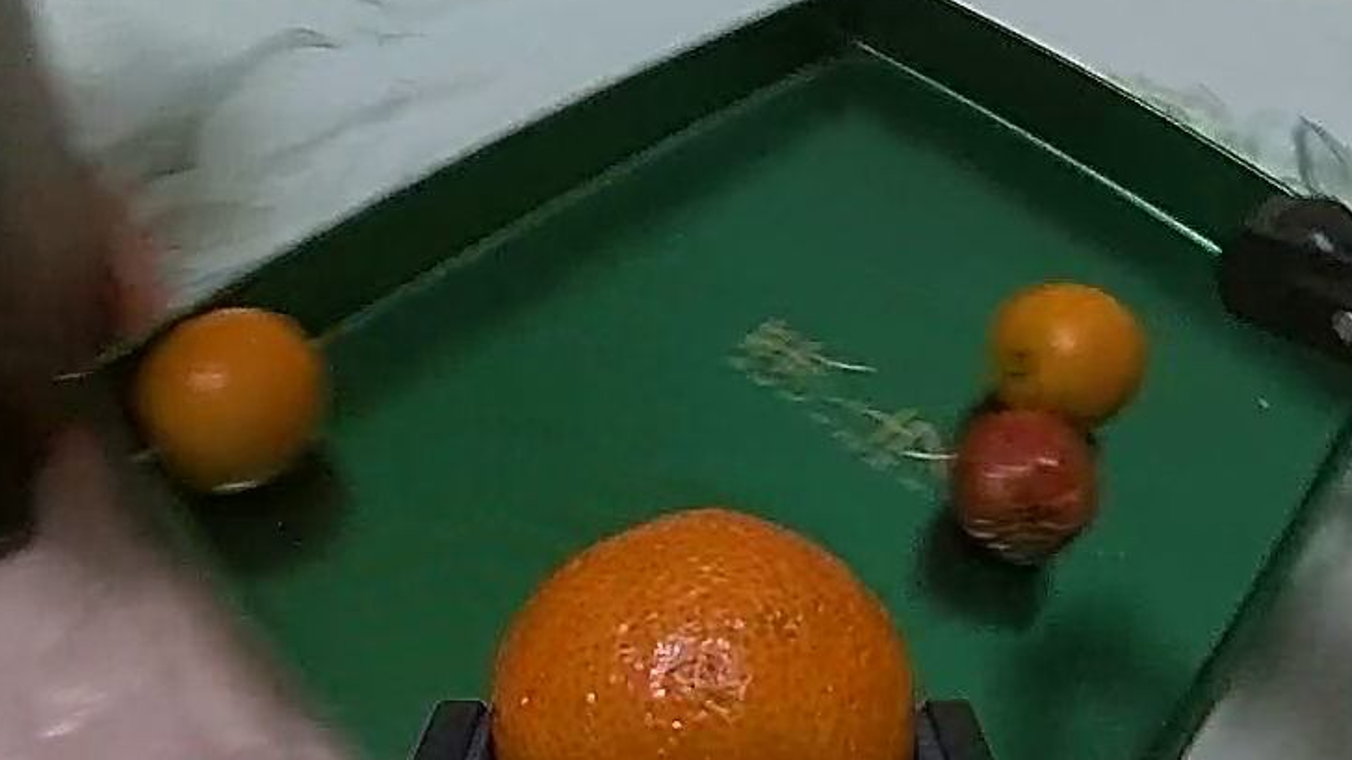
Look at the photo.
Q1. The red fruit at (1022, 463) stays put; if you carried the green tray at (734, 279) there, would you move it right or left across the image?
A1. right

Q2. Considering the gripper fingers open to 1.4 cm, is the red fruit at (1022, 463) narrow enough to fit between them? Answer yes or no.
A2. No.

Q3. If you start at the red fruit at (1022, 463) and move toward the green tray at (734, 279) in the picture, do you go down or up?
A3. up

